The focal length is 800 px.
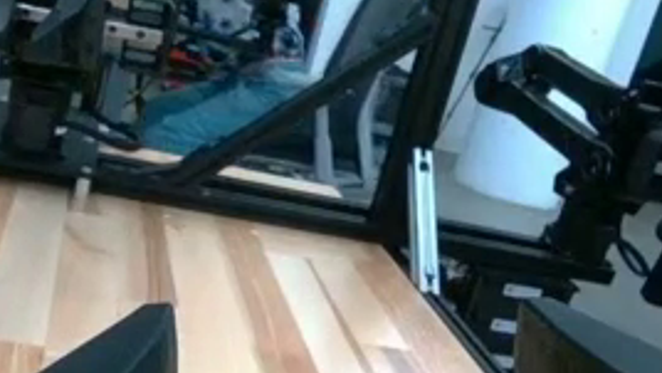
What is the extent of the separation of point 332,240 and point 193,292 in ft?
0.800

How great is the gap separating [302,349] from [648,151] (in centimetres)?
44.0

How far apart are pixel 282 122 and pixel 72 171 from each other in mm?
208

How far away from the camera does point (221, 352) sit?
1.738ft

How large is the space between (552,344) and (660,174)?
78.7 cm

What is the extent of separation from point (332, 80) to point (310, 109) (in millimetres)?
36

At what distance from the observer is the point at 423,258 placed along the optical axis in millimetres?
781

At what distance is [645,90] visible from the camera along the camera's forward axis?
2.761ft

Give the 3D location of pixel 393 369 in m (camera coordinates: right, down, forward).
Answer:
(0.044, 0.132, 0.581)

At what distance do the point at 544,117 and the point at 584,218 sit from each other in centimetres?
12.3

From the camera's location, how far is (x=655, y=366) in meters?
0.085

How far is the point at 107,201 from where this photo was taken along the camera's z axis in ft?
2.452

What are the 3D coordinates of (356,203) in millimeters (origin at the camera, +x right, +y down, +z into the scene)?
(28, 20, 918)

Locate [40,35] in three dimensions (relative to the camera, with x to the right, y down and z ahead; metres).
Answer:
(-0.192, -0.099, 0.515)

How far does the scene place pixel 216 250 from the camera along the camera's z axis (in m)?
0.702

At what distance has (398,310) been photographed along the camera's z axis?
69.7 centimetres

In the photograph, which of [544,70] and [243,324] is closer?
[243,324]

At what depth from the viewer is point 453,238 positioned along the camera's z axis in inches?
35.10

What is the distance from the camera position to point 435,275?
2.552 feet
